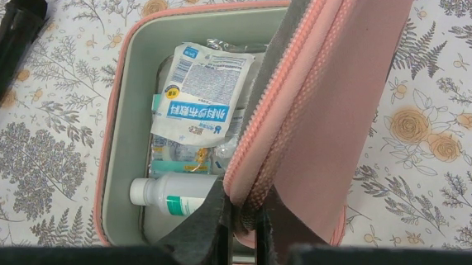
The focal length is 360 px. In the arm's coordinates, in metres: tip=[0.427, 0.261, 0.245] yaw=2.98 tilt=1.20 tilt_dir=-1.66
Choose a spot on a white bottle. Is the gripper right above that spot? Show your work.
White bottle: at (176, 192)
Going straight down, the gripper lands at: (291, 227)
Gap right in the picture ~ -0.109 m
Gap up in the picture ~ 0.033 m
Picture right, in the arm's axes = (cos(yaw), sin(yaw)) = (cos(2.98), sin(2.98)) = (-0.987, 0.161)
Picture up, in the arm's axes = (-sin(yaw), cos(yaw)) = (-0.161, -0.987)
Move = gap right * picture right + gap up * picture up = -0.109 * (-0.987, 0.161) + 0.033 * (-0.161, -0.987) = (0.102, -0.050) m
Target = tip + move = (0.427, 0.261) + (0.102, -0.050) = (0.529, 0.211) m
Length of the move = sqrt(0.102**2 + (-0.050)**2) = 0.114 m
Lined up (within 0.02 m)? 0.114 >= 0.02, so no
